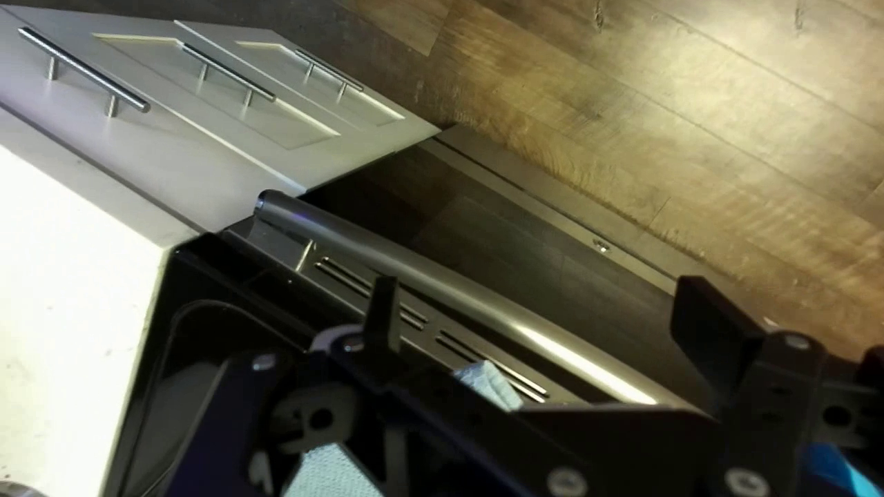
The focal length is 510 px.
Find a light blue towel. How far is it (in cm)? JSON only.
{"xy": [329, 477], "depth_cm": 38.4}
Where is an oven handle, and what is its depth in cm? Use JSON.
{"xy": [284, 211], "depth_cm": 42.9}
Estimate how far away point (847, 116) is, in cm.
101.8
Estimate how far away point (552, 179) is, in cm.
114.1
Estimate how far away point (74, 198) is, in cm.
38.4
